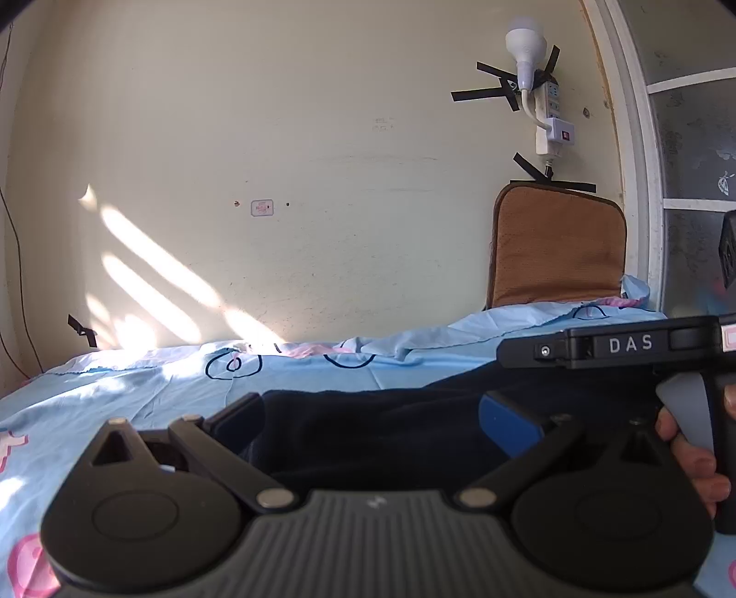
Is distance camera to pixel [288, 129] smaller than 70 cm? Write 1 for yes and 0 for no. 1
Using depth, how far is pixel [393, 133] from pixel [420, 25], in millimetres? 243 mm.
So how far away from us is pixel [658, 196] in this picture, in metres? 0.531 m.
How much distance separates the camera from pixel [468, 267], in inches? 21.8 in.
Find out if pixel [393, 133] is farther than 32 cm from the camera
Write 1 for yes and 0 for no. 1
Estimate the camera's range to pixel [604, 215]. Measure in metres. 0.576 m.
